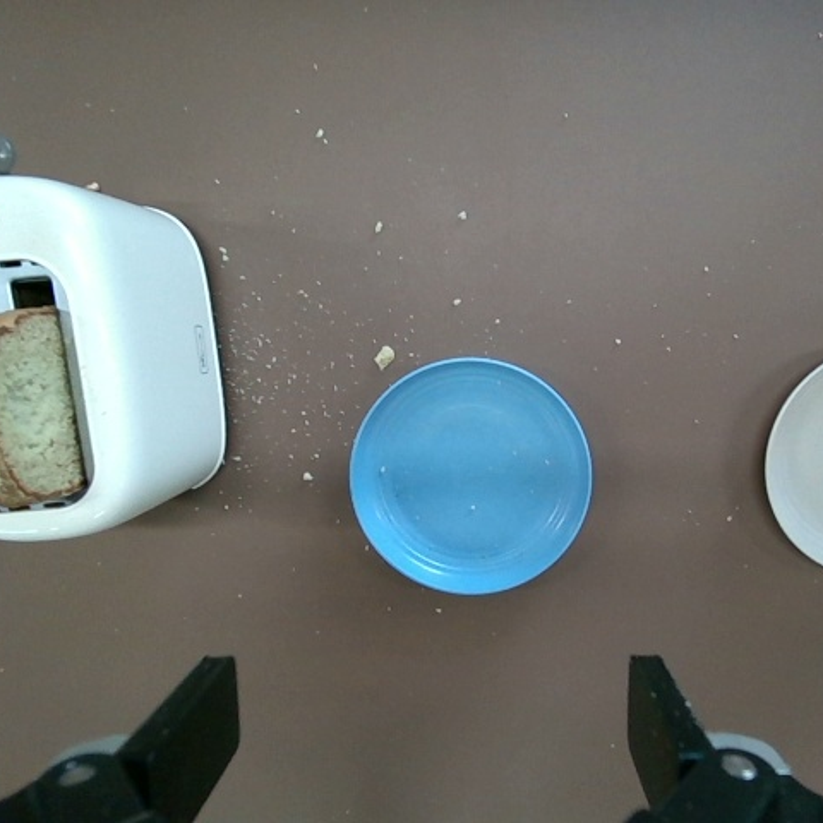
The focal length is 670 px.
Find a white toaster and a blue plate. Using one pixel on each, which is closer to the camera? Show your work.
White toaster: pixel (9, 240), depth ≈ 38.5 cm
Blue plate: pixel (468, 463), depth ≈ 55.9 cm
Depths: 38.5 < 55.9
Closer: white toaster
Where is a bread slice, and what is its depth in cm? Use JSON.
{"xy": [12, 407], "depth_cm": 35.7}
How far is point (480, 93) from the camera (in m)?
0.523
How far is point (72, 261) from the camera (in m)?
0.388
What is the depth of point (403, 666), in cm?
59.0
